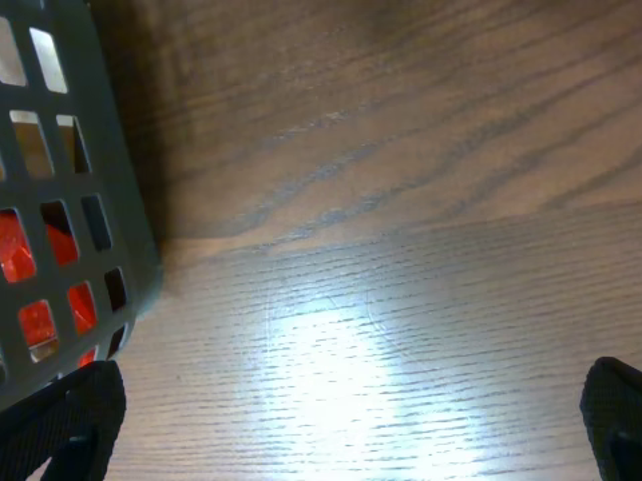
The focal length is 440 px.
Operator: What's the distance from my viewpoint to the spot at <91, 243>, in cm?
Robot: 20.1
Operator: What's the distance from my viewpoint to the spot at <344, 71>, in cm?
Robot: 21.0
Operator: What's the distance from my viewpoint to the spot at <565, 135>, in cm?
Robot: 18.9
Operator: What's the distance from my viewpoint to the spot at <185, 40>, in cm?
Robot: 22.9
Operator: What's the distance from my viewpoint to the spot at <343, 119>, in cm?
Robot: 21.6
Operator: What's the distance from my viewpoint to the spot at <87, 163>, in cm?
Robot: 21.0
